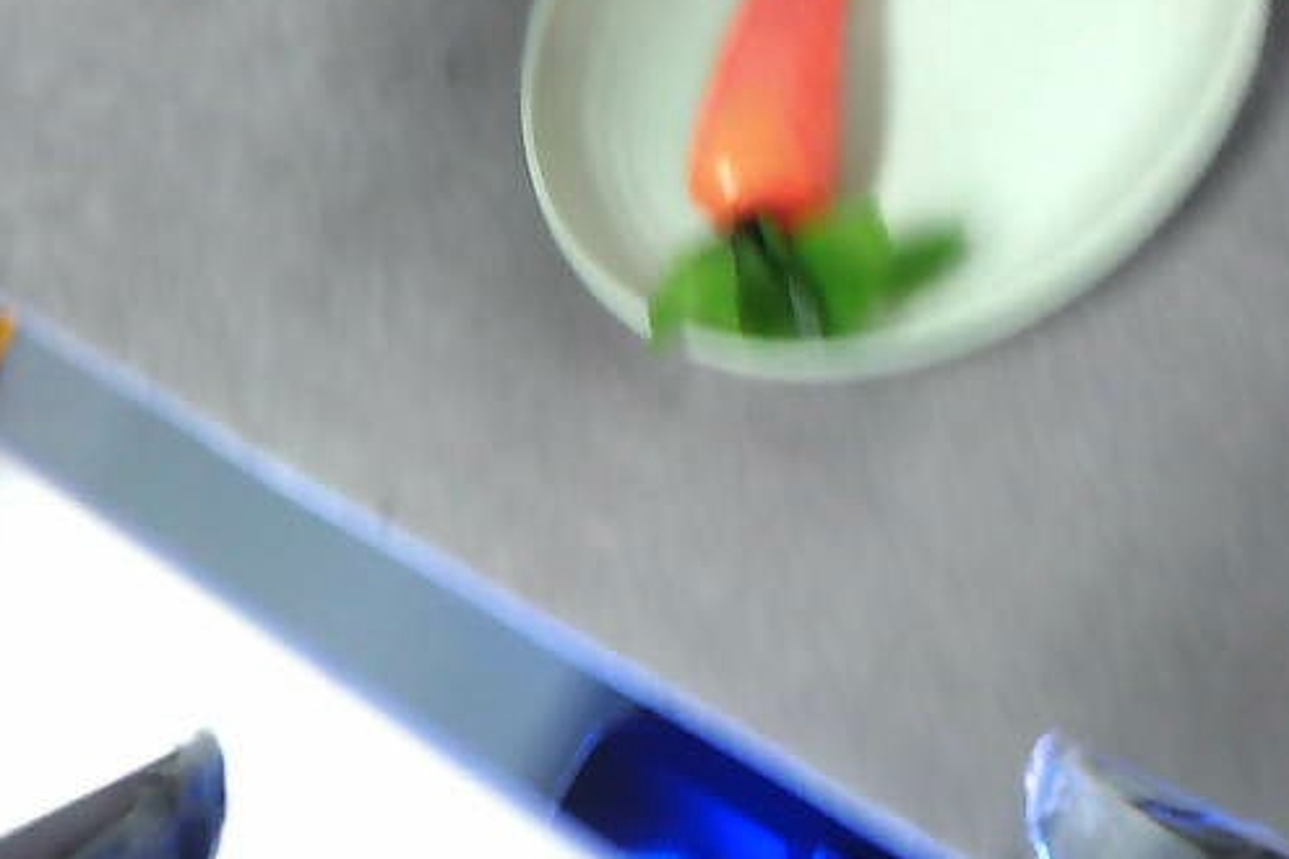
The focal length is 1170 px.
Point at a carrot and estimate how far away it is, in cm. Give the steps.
Pixel: (769, 118)
Edges: (716, 70), (843, 79)
Span in the image = sqrt((843 - 716)**2 + (79 - 70)**2) = 127 px
Real span ~ 3.5 cm
Depth = focal length * real span / span in the image = 1170 * 3.5 / 127 = 32.2 cm
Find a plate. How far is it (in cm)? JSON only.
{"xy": [1048, 76], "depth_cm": 31.6}
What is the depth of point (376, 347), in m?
0.39
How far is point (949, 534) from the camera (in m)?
0.31
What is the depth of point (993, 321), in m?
0.28
